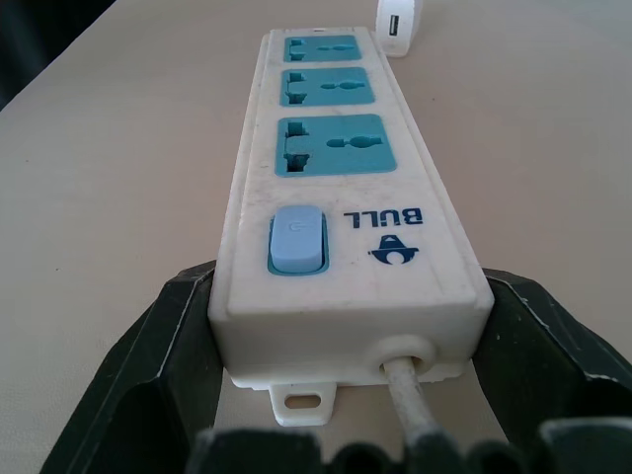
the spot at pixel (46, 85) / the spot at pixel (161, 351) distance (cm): 25.1
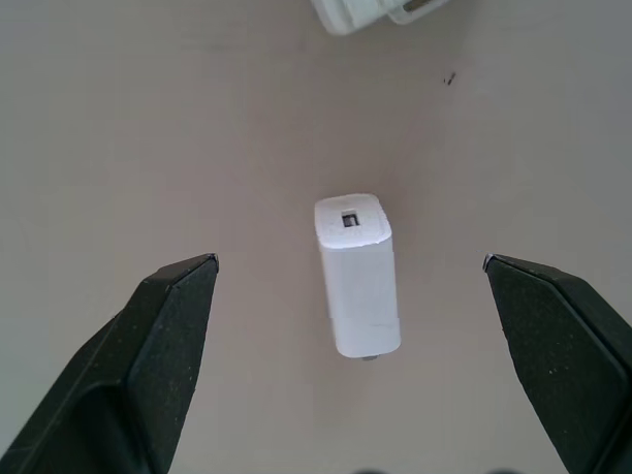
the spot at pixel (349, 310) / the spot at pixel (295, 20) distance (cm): 9.5
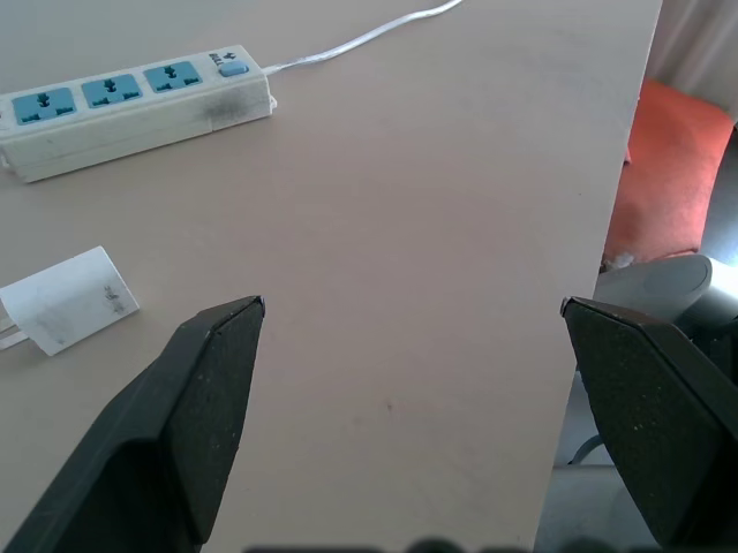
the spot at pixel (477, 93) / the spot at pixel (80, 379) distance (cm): 35.2
